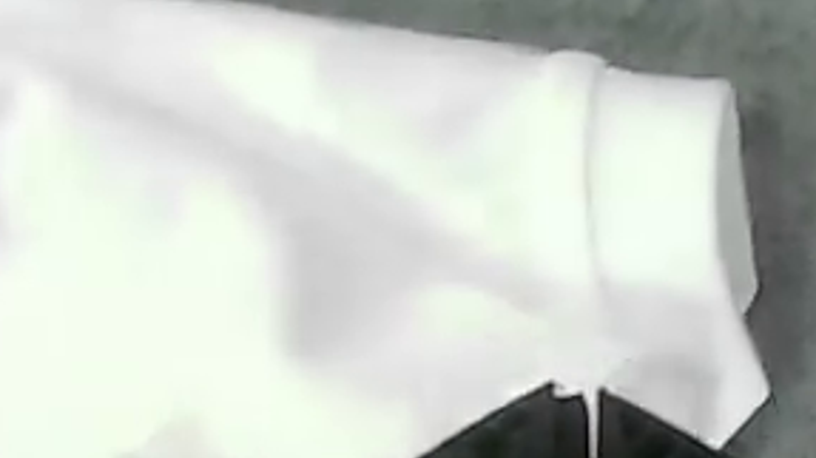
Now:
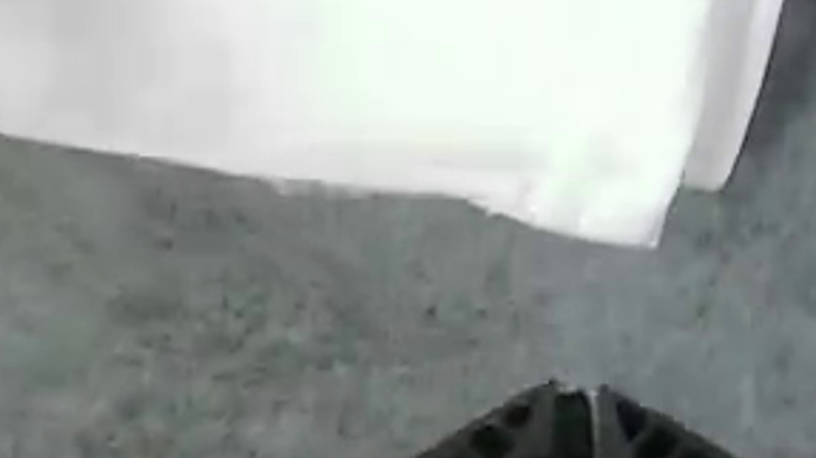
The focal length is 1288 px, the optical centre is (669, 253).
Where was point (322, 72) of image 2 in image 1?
out of view
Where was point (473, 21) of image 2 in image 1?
out of view
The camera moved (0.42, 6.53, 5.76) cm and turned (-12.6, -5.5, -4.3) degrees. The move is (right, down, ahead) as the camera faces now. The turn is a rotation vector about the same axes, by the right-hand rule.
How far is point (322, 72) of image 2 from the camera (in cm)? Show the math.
Same point in image 1: out of view, so can't triangulate
Depth by eye: about 18.9 cm
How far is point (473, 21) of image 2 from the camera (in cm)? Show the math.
Same point in image 1: out of view, so can't triangulate
Depth by eye: about 18.3 cm
